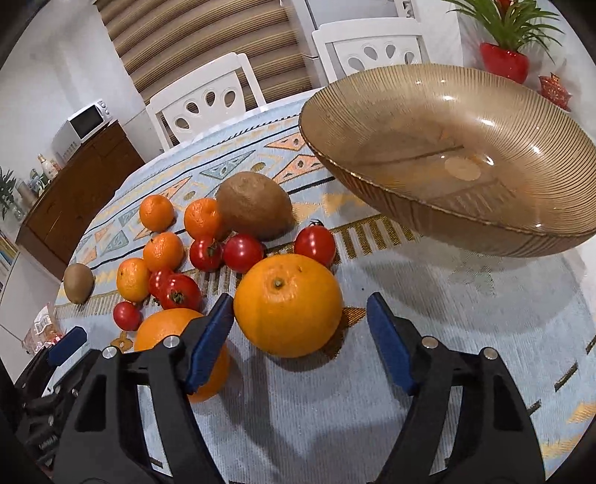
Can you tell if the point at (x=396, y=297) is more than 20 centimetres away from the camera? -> no
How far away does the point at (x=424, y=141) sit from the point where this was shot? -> 20.3 centimetres
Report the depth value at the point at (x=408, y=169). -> 18.5 centimetres
